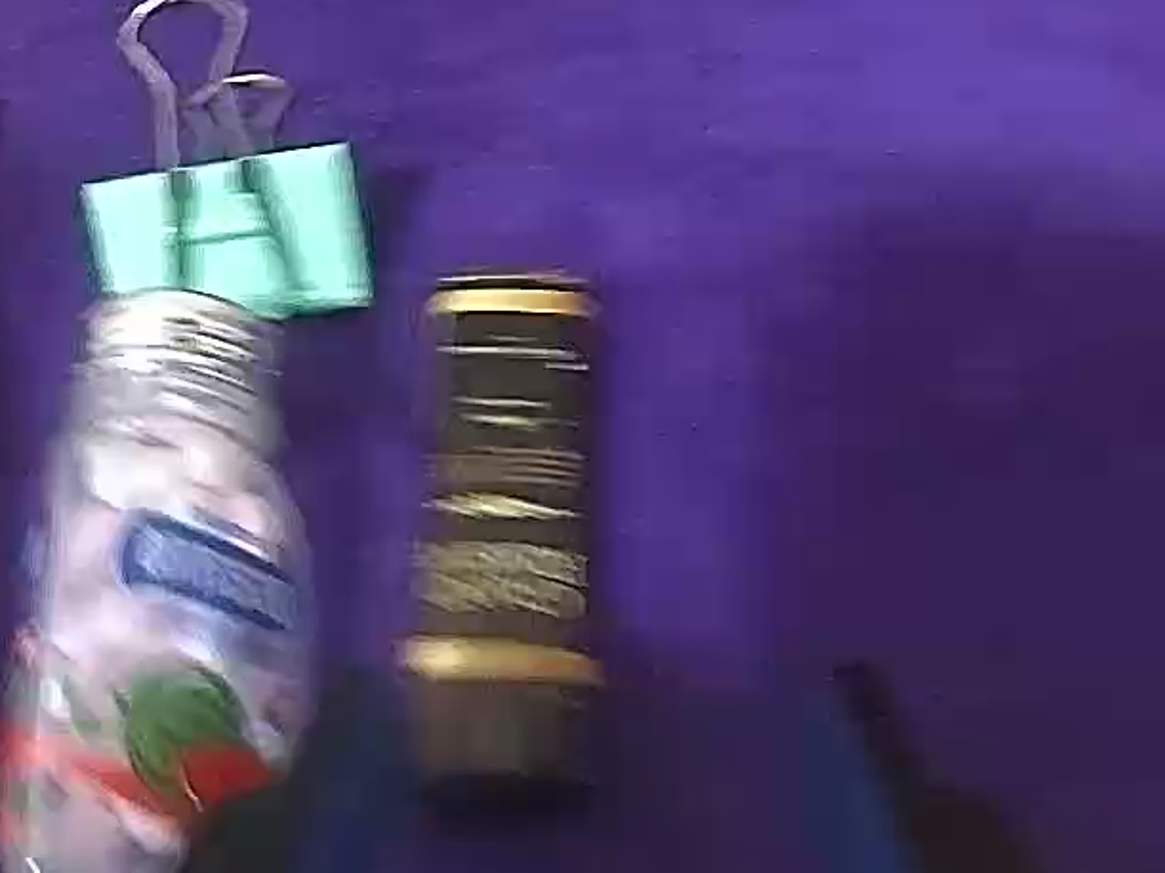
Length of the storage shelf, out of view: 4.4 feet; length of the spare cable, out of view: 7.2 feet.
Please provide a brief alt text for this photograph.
A clip, a bottle and a banded tube lie on a plain surface.
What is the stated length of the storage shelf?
The stated length of the storage shelf is 4.4 feet.
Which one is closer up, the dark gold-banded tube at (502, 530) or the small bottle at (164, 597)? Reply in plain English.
The small bottle, it seems.
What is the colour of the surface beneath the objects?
Purple
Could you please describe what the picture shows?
The picture is a blurry view of a binder clip near the neck of a bottle, with a dark cylindrical object beside them.
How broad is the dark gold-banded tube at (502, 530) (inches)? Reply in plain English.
Best guess: 0.9 inches.
